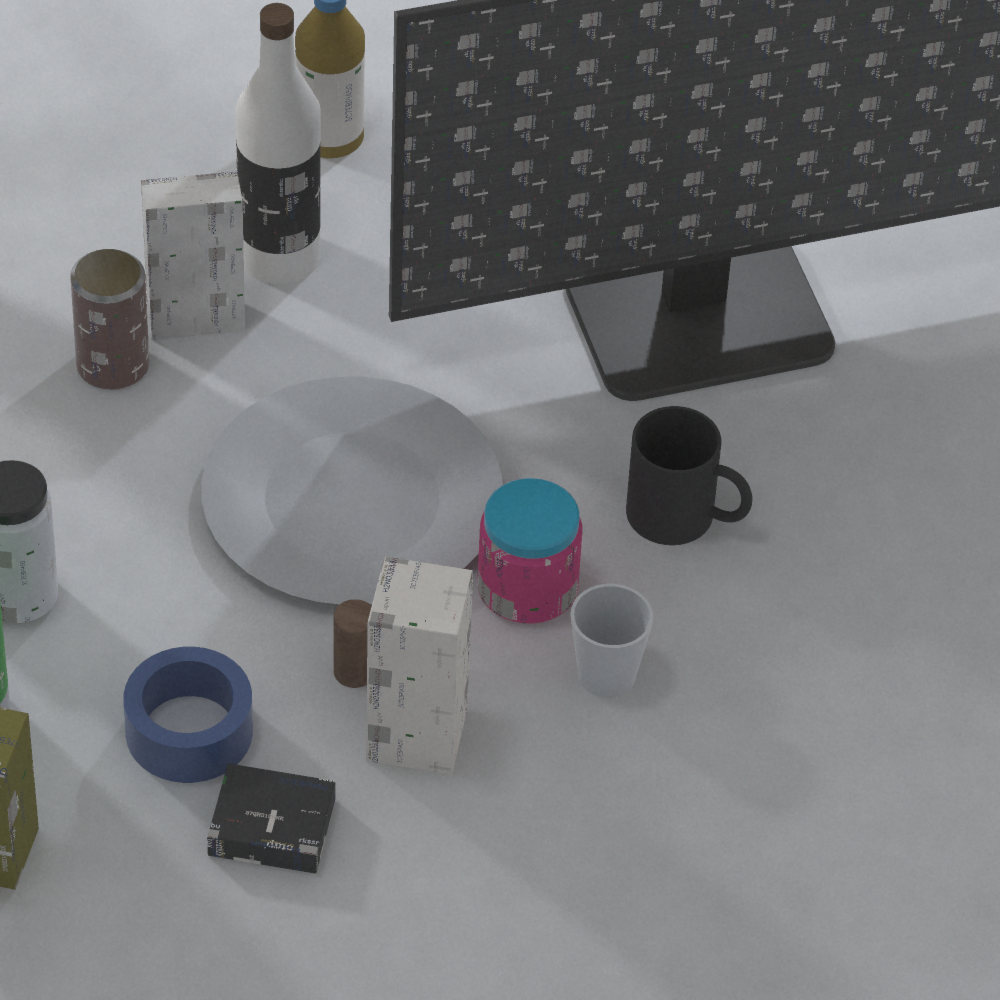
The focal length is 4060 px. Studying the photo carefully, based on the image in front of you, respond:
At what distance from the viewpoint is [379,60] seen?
3953mm

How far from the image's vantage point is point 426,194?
3.508 metres

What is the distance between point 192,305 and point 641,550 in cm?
47.3

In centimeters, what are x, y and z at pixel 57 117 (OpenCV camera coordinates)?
(-42.3, -36.6, 388.7)

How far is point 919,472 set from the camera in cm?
362.8

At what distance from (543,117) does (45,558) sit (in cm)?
56.7

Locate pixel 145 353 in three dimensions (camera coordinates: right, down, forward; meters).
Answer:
(-0.318, -0.132, 3.650)

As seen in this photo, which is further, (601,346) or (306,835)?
(601,346)

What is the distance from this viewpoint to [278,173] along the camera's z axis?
11.955ft

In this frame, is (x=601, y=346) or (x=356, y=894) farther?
(x=601, y=346)

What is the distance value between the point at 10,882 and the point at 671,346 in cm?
82.3

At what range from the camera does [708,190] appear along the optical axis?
360.8cm

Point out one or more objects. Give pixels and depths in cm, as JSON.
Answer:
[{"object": "bottle", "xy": [279, 159], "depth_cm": 363.1}]

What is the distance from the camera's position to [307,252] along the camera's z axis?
373.7 centimetres

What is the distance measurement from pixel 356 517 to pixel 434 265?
233 millimetres

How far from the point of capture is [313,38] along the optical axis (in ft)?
12.347

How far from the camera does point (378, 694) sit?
332.5 centimetres
